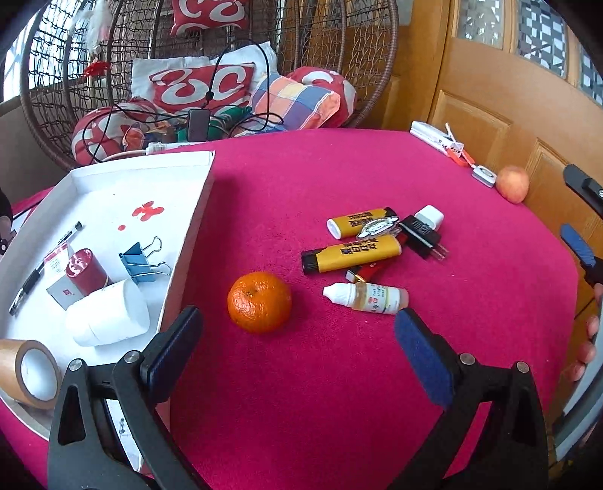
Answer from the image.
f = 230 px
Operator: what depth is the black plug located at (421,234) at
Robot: 20.2 centimetres
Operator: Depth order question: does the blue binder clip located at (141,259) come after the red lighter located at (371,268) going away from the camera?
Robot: No
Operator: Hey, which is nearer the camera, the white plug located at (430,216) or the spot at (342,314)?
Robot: The spot at (342,314)
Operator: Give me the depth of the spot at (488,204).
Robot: 31.3 centimetres
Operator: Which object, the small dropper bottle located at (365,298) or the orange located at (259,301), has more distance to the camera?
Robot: The small dropper bottle
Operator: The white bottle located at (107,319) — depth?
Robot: 9.8 centimetres
